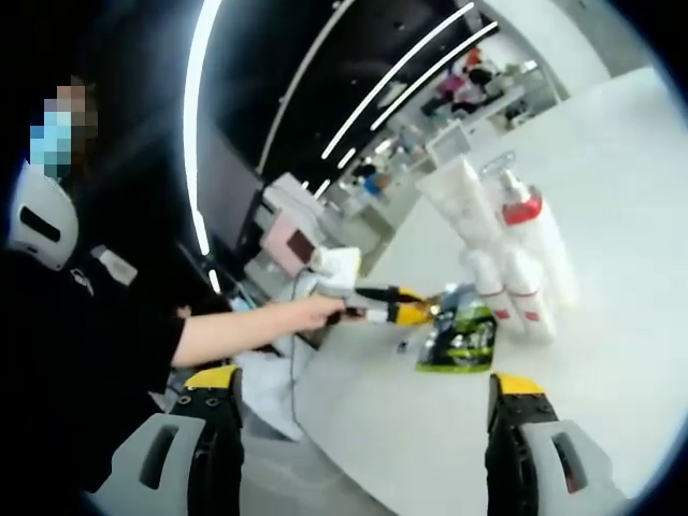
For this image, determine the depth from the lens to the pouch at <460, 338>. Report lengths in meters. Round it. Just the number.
0.3

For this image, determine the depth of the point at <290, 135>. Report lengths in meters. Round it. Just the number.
3.6

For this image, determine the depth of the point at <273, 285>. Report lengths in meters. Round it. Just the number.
5.0

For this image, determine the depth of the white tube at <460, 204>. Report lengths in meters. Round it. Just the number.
0.2

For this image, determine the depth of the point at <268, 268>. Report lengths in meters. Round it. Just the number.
5.1

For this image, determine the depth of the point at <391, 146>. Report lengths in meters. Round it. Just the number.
4.7

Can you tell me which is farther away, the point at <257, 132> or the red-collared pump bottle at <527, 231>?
point at <257, 132>

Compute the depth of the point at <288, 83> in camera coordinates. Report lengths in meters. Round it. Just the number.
2.2

